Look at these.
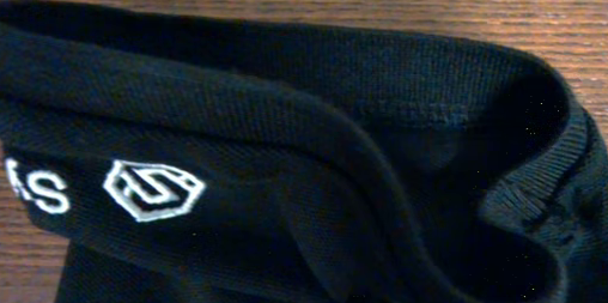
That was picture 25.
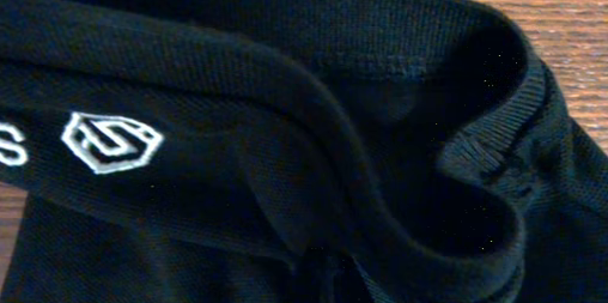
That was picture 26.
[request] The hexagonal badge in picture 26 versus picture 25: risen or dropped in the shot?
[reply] risen
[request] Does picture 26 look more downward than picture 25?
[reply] yes
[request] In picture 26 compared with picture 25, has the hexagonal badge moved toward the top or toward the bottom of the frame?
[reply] toward the top
